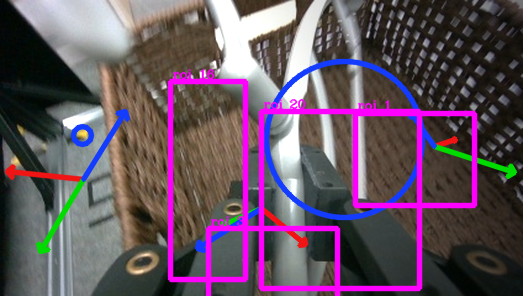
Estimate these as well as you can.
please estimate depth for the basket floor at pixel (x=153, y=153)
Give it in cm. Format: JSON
{"value_cm": 20.0}
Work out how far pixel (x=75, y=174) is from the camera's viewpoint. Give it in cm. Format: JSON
{"value_cm": 110.5}
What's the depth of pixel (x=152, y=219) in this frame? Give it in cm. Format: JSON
{"value_cm": 15.3}
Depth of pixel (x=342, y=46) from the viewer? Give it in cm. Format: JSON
{"value_cm": 30.1}
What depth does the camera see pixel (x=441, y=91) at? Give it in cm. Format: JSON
{"value_cm": 24.0}
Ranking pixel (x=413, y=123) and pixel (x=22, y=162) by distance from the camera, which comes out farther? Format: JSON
{"value": "pixel (x=22, y=162)"}
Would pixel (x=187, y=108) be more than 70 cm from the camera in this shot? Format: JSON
{"value": false}
